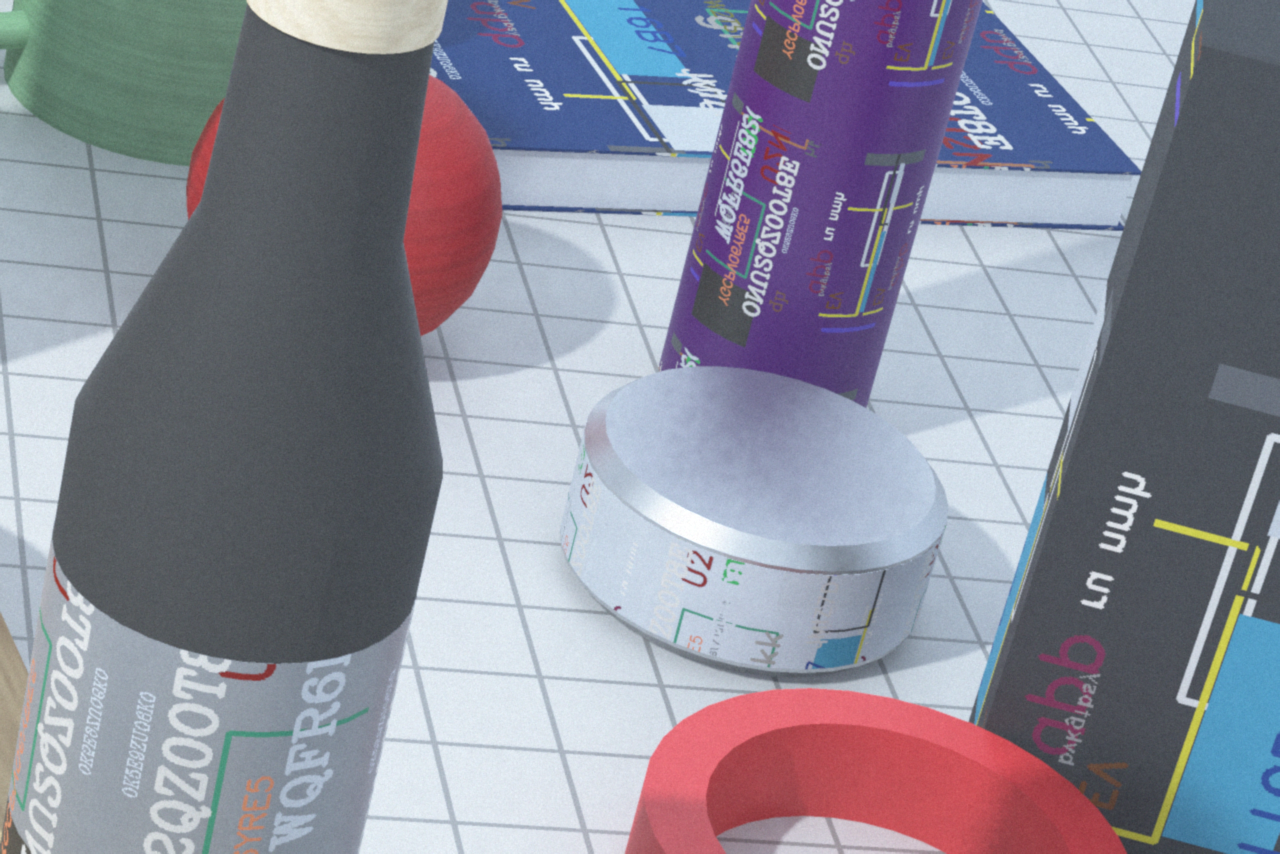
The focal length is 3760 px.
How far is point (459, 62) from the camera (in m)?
1.04
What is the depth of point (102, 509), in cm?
58.5
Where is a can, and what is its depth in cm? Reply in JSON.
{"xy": [753, 521], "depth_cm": 82.3}
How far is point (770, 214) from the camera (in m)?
0.89
